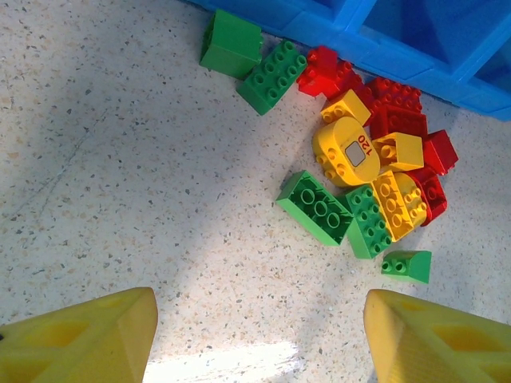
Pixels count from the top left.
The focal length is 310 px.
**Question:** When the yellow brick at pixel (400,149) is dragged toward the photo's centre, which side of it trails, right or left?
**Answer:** Right

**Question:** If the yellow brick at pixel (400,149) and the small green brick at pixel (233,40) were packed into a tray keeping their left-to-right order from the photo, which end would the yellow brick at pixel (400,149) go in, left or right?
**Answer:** Right

